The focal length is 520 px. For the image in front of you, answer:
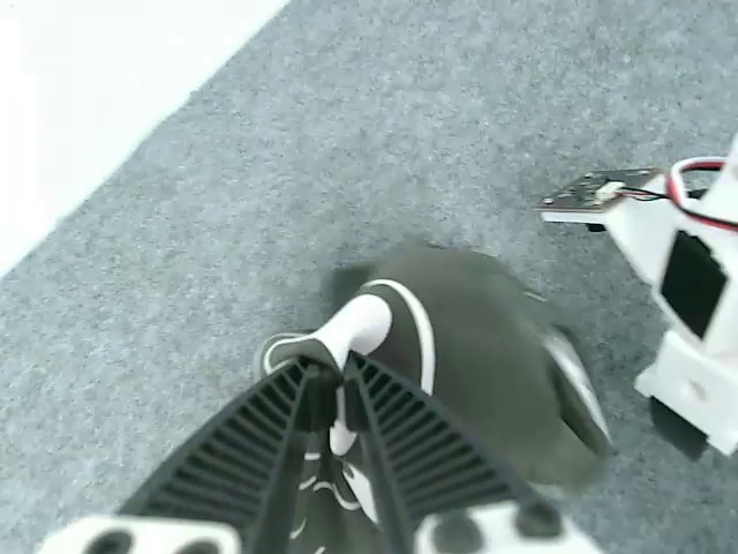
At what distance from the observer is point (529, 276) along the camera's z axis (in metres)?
0.338

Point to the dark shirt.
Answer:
[490, 347]

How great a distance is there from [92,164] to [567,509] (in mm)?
396

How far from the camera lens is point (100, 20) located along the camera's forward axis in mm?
384

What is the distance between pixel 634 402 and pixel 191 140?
14.56 inches

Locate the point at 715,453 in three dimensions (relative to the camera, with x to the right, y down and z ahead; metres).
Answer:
(0.187, 0.094, 0.279)

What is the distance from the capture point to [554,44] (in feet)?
1.385

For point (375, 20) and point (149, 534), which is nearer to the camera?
point (149, 534)

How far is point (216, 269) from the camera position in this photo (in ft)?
1.215

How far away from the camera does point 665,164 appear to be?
360 millimetres

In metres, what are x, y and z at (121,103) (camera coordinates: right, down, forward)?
(-0.189, -0.134, 0.402)

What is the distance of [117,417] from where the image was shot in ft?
1.086

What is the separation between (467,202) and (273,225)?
141 millimetres

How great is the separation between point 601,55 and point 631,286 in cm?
19.8

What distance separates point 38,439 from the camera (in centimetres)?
33.1

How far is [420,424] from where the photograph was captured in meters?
0.101

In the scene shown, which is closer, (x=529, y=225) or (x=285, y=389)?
(x=285, y=389)

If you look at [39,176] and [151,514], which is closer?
[151,514]
